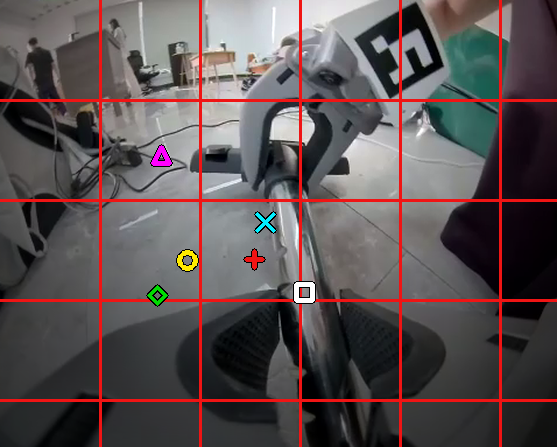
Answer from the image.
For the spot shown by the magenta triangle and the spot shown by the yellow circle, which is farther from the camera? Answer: spot shown by the magenta triangle
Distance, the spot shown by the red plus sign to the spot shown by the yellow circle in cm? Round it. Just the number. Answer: 9
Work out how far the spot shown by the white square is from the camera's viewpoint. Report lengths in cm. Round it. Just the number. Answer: 10
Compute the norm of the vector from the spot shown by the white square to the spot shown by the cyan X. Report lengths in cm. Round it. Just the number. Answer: 17
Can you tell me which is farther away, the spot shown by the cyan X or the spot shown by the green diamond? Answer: spot shown by the cyan X
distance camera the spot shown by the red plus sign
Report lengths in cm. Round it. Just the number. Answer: 22
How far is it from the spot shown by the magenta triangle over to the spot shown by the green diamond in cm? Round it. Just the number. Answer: 41
